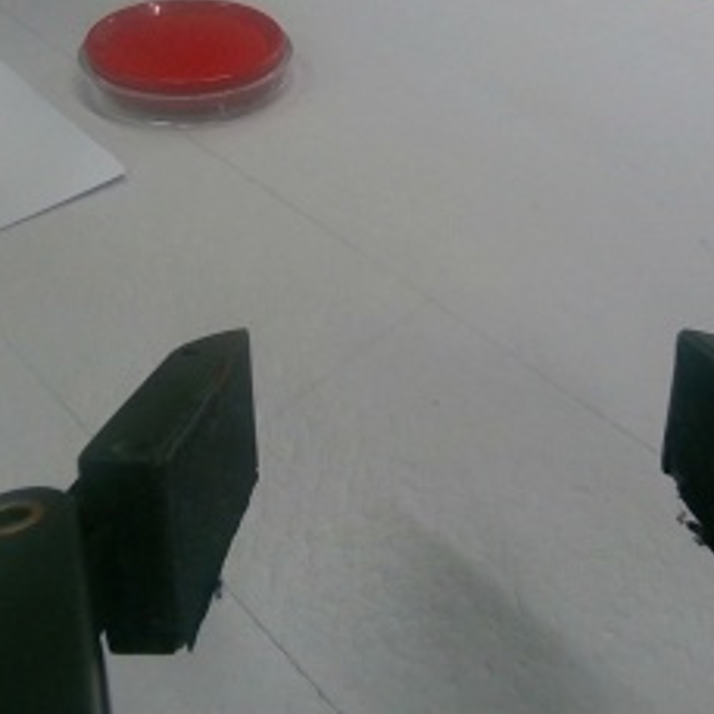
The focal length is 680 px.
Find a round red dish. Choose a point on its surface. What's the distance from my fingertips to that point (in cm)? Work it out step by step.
Where the fingertips would meet: at (454, 378), depth ≈ 11.2 cm
Round red dish: at (185, 54), depth ≈ 25.7 cm
Ahead = object depth - fingertip depth = 25.7 - 11.2 = 14.5 cm
Right of the fingertips ≈ -9.1 cm
Down from the fingertips ≈ -11.5 cm
Straight-line distance = √(ahead² + right² + down²) = √(14.5² + (-9.1)² + (-11.5)²) = 20.6 cm
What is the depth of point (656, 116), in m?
0.275
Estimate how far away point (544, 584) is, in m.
0.140
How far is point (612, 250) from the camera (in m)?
0.216
